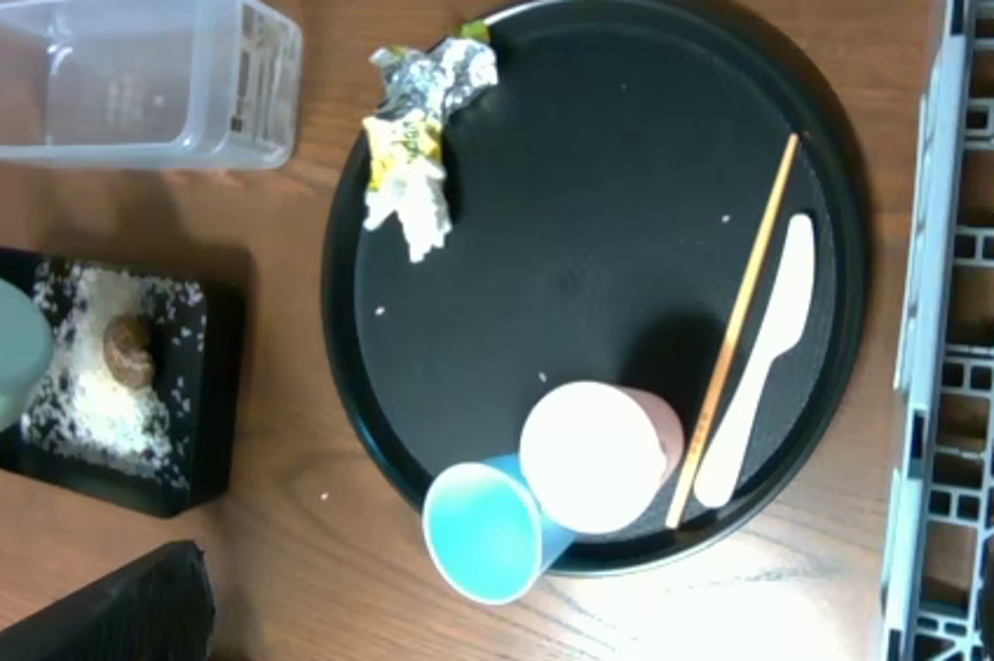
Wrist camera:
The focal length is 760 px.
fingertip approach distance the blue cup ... 264 millimetres
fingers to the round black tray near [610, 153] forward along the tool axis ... 407 millimetres
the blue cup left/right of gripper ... left
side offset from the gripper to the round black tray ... right 7 millimetres
